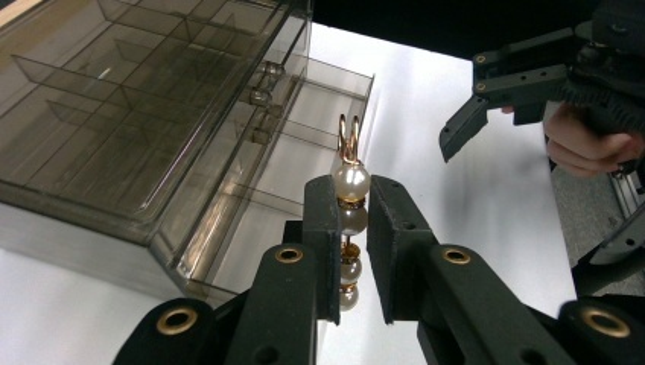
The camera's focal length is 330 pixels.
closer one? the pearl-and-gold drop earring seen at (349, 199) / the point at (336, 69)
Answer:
pearl-and-gold drop earring seen at (349, 199)
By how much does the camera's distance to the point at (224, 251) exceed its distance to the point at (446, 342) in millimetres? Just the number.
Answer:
160
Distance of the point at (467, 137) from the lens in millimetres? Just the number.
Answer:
205
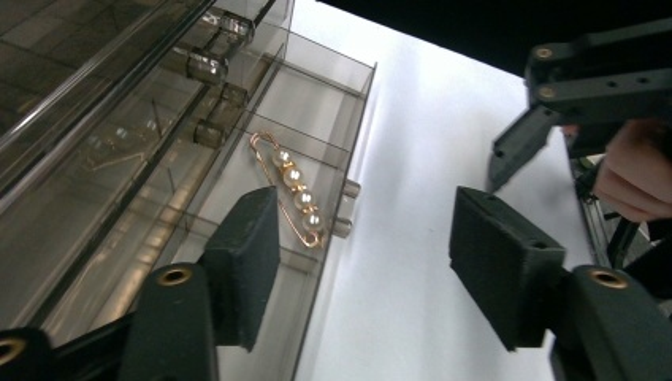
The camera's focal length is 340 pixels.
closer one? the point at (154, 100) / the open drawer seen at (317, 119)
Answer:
point at (154, 100)
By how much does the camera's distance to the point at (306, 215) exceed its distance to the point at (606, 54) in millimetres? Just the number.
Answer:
49
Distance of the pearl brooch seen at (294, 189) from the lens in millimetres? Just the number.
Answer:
196
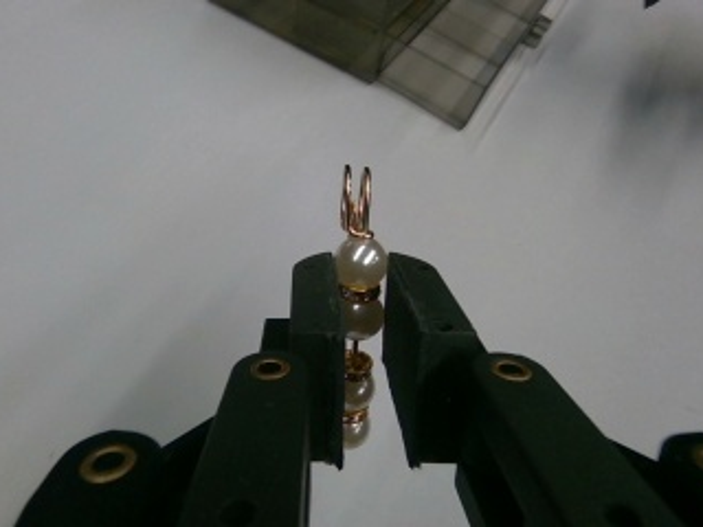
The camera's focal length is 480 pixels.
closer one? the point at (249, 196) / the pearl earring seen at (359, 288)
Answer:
pearl earring seen at (359, 288)
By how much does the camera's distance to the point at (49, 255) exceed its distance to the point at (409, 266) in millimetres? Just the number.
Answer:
108
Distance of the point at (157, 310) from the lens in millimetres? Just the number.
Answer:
204
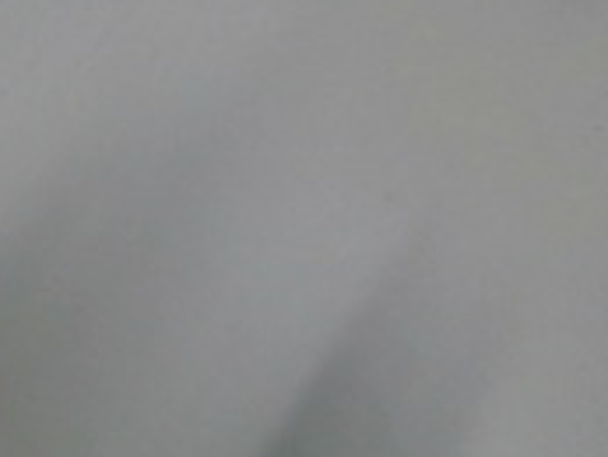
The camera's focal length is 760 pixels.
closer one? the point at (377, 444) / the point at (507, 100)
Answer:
point at (377, 444)
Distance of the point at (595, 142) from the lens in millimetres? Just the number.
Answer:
238
